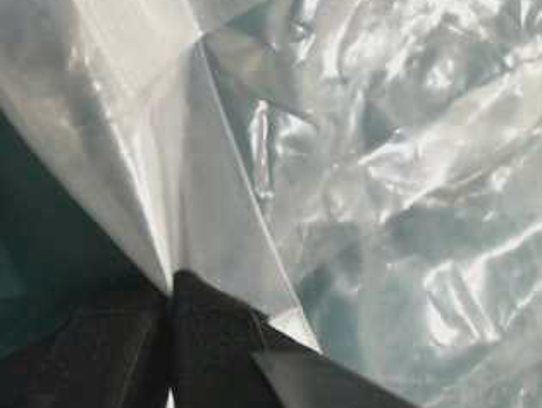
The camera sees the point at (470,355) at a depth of 18.2 centimetres.
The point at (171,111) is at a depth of 16.1 centimetres.
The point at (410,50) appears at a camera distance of 17.4 centimetres.
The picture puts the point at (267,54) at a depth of 16.6 centimetres.
